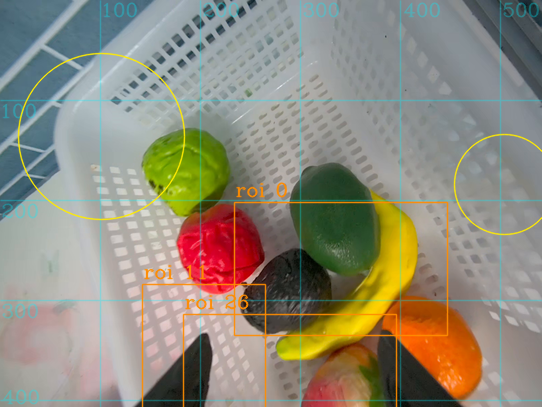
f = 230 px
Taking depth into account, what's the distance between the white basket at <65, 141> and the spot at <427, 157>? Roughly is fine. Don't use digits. two hundred eighty millimetres
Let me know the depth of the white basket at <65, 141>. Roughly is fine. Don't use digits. one hundred ninety-eight millimetres
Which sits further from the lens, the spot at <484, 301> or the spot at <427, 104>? the spot at <484, 301>
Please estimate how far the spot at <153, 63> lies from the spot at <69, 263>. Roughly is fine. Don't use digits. three hundred thirteen millimetres
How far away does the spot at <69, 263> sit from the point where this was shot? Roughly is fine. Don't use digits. three hundred fifty millimetres
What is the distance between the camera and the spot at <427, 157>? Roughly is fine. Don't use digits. one hundred fifty-five millimetres
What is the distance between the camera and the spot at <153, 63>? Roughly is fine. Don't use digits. one hundred ninety-three millimetres
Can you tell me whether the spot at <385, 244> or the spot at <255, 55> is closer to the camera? the spot at <385, 244>
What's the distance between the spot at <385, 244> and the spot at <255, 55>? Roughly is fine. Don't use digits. one hundred ninety-three millimetres
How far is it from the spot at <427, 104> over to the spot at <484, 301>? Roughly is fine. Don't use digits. one hundred forty-three millimetres
